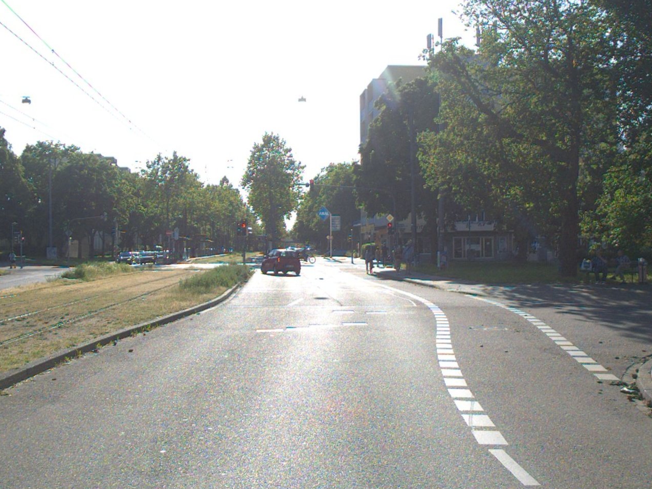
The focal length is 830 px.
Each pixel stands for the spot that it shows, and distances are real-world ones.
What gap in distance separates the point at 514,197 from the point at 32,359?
95.0 feet

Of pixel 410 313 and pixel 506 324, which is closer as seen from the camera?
pixel 506 324

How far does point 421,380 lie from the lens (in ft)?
32.9

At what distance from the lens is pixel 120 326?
616 inches

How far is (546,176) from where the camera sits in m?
33.4

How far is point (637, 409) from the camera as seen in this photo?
27.3ft

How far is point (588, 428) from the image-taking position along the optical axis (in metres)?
7.43

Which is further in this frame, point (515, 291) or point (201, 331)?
point (515, 291)

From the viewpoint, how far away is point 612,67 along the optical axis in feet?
107

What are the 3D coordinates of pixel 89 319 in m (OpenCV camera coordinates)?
(-5.01, 1.52, 17.53)

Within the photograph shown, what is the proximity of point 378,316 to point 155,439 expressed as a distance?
12.3 meters

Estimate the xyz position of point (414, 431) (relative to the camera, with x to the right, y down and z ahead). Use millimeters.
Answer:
(777, 1560, 7194)

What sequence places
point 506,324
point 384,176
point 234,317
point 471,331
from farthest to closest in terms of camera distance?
point 384,176
point 234,317
point 506,324
point 471,331

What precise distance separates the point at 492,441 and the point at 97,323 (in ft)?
37.3

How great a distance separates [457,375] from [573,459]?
4.07 meters

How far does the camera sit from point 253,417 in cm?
770

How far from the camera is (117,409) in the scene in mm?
8010

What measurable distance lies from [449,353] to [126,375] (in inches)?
190

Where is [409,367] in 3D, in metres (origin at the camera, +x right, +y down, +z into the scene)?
(1.11, 1.56, 10.95)

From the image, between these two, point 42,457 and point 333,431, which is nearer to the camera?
point 42,457

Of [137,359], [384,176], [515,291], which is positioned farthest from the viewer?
[384,176]

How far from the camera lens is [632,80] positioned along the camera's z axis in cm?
3080

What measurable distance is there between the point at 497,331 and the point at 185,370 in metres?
7.11
